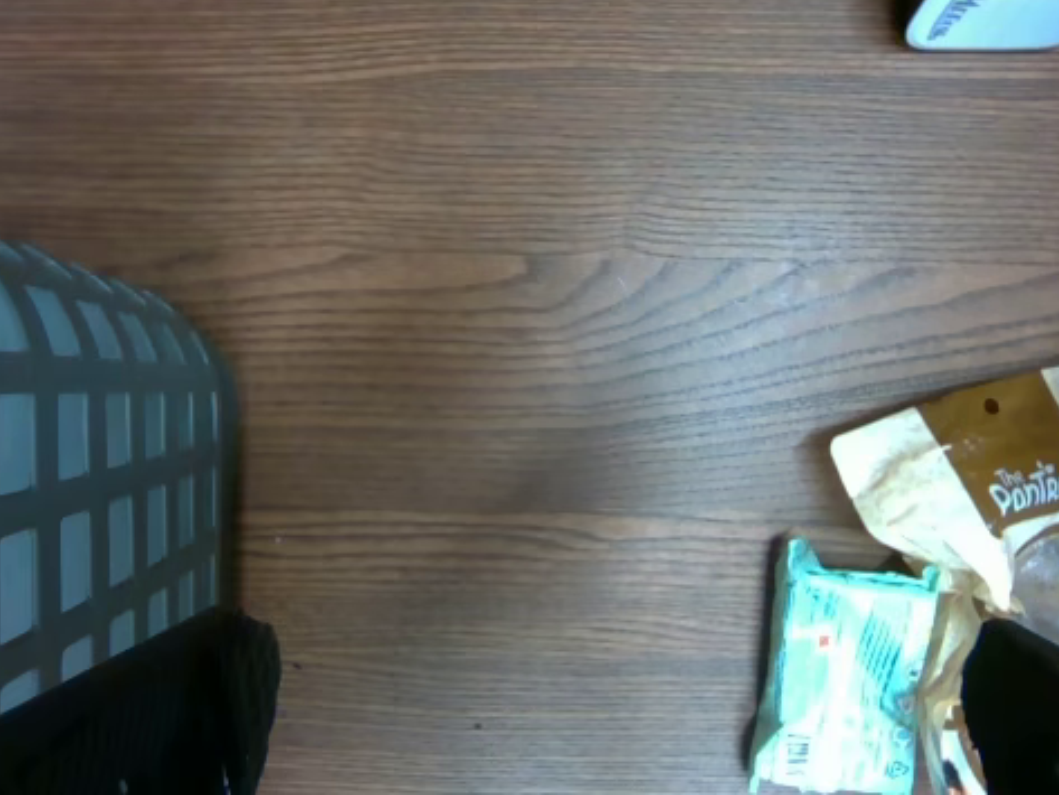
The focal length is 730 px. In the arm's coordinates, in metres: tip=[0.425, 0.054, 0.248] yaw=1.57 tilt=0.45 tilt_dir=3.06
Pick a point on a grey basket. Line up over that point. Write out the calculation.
Grey basket: at (63, 395)
Spot straight below the gripper: (588, 461)
Error right in the picture ≈ -0.145 m
Error up in the picture ≈ 0.031 m
Picture right, in the arm's axes = (cos(yaw), sin(yaw)) = (cos(1.57), sin(1.57)) = (0.001, 1.000)
Picture up, in the arm's axes = (-sin(yaw), cos(yaw)) = (-1.000, 0.001)
Move = error right × picture right + error up × picture up = -0.145 × (0.001, 1.000) + 0.031 × (-1.000, 0.001) = (-0.031, -0.145) m
Goal = tip + move = (0.425, 0.054) + (-0.031, -0.145) = (0.394, -0.091) m
Length of the move = √((-0.031)² + (-0.145)²) = 0.148 m
Lined up before the move (within 0.02 m)? 0.148 ≥ 0.02, so no
